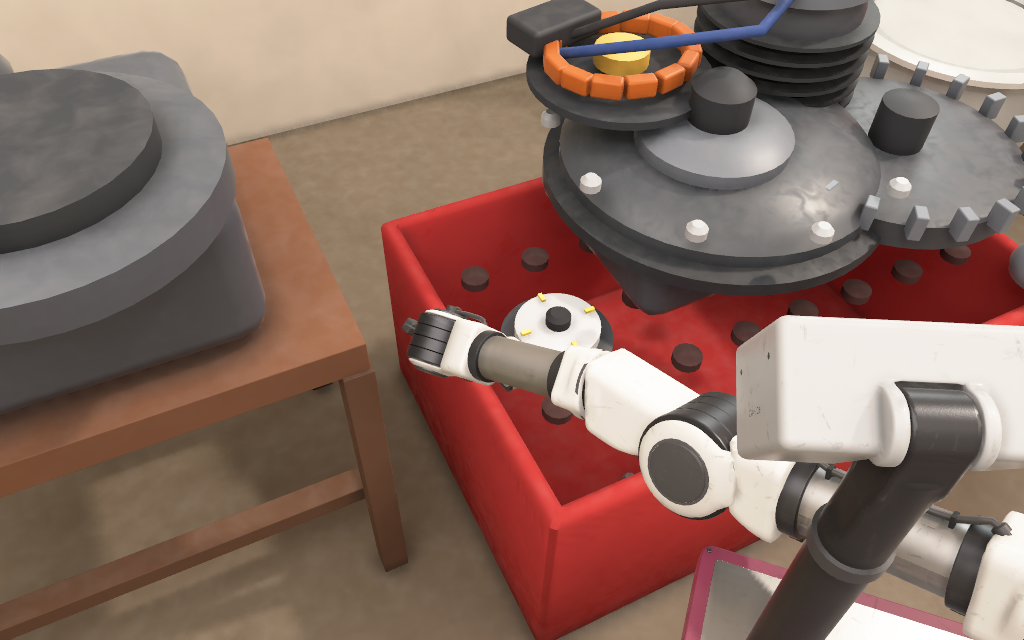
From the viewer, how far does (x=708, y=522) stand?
59.35 inches

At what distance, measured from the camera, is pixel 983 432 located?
389 millimetres

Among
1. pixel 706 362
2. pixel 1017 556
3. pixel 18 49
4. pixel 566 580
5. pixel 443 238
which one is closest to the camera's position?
pixel 1017 556

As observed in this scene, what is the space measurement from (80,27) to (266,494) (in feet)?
4.637

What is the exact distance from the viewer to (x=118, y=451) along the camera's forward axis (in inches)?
43.26

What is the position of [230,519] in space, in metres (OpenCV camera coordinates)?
(-0.524, 0.371, 1.507)

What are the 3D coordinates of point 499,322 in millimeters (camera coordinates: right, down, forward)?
(-32, 6, 2046)

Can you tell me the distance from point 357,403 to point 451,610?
0.598 meters

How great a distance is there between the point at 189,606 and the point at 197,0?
1.652 meters

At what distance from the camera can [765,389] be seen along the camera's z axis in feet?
1.417

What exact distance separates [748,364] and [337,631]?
135.4 centimetres

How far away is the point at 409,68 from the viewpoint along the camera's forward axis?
2758 millimetres

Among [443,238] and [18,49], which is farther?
[18,49]

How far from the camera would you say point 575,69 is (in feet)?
4.508

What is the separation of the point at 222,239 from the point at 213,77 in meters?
1.692

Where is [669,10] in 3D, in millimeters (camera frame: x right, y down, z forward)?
(601, -1180, 3087)

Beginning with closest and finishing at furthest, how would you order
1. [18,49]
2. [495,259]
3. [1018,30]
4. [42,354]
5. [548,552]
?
[42,354] → [548,552] → [495,259] → [18,49] → [1018,30]

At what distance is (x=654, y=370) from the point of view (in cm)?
83.3

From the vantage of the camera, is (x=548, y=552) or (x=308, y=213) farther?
(x=308, y=213)

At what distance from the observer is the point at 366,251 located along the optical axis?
2.325 m

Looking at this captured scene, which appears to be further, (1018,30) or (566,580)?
(1018,30)

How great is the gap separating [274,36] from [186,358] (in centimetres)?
163.6

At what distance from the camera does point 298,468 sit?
6.028ft
